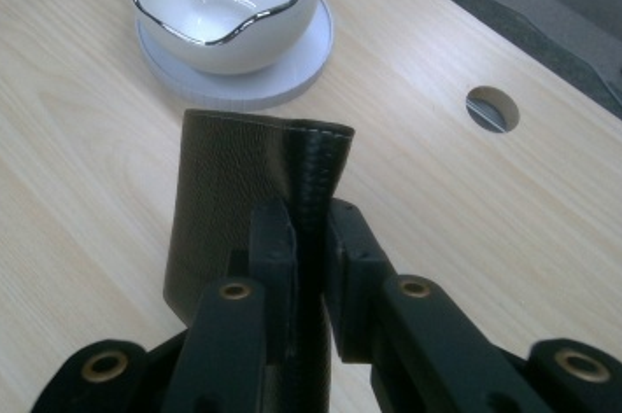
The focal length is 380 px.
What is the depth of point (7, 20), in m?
0.322
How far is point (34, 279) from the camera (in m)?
0.248
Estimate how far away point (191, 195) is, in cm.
17.3
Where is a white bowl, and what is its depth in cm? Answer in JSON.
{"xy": [267, 23], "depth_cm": 23.2}
